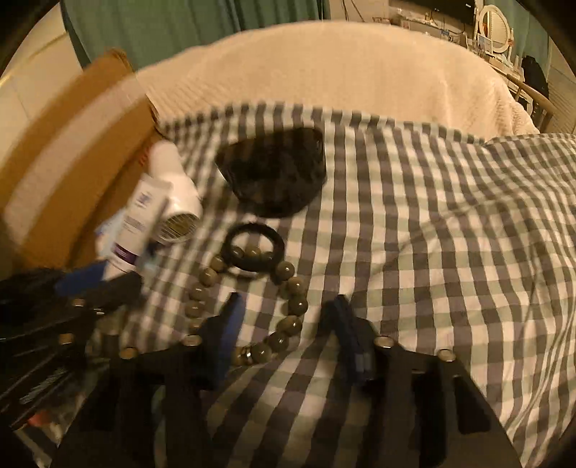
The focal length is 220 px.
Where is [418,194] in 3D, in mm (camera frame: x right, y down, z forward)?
(99, -35, 145)

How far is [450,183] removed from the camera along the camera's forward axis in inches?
5.61

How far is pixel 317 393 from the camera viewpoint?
7.6cm

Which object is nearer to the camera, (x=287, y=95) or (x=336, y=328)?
(x=336, y=328)

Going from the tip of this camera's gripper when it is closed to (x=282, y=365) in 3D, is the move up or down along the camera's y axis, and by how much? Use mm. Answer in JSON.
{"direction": "down", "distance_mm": 25}

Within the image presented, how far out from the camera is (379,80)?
0.656 feet

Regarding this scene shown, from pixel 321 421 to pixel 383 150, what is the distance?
18.5 cm

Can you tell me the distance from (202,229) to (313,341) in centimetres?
11.4

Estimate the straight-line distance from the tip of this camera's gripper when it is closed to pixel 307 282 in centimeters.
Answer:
1.6

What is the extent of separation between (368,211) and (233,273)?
0.101 m

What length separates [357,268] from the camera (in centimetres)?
12.8

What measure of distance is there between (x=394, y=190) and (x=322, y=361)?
0.126 m

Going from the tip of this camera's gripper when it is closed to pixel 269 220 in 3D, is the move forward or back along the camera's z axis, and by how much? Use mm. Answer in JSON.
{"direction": "forward", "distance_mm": 27}

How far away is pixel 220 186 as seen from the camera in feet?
0.583

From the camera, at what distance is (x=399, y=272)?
0.113m

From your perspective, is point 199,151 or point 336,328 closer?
point 336,328

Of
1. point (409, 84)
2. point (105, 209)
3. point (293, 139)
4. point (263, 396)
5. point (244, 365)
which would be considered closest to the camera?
point (263, 396)

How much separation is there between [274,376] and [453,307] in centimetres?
9.4

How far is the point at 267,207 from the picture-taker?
15.5 centimetres

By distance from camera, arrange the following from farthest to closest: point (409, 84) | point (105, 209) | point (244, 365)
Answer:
point (409, 84) → point (105, 209) → point (244, 365)

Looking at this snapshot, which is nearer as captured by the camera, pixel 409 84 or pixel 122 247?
pixel 122 247

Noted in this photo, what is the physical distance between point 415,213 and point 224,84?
0.873 ft

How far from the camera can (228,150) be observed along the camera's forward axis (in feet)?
0.447

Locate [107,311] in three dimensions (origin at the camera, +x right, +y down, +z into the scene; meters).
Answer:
(-0.100, 0.039, 0.089)

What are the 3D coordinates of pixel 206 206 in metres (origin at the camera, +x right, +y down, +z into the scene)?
(-0.066, -0.029, 0.173)

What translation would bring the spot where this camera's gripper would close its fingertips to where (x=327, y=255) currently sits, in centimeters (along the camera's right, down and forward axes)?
(2.4, -2.7, 0.9)

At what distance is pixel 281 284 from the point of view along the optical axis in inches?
5.25
